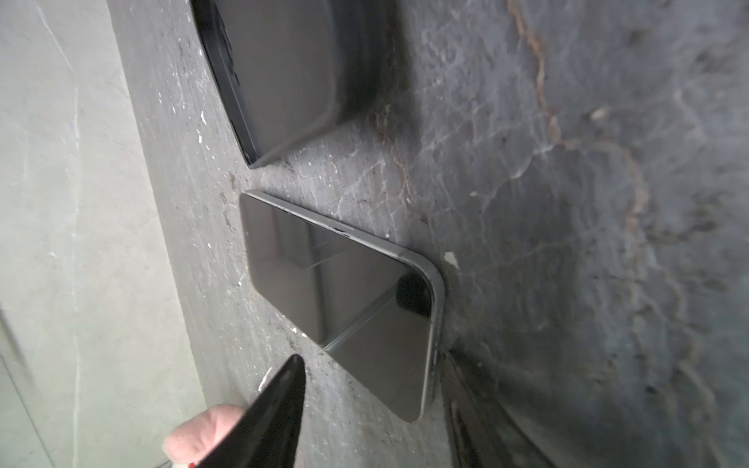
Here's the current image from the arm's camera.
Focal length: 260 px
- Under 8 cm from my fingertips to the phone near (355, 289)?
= Yes.
